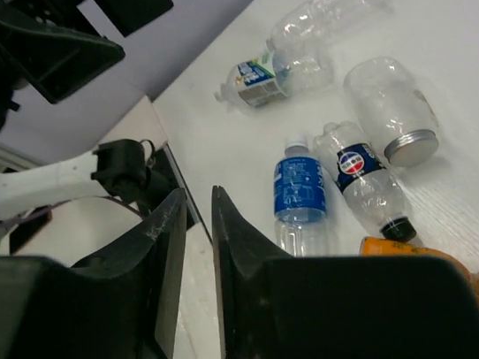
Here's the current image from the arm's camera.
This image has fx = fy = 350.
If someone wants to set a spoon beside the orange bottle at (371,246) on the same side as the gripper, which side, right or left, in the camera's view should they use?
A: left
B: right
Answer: A: left
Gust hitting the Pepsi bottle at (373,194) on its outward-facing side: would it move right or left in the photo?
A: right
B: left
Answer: B: left
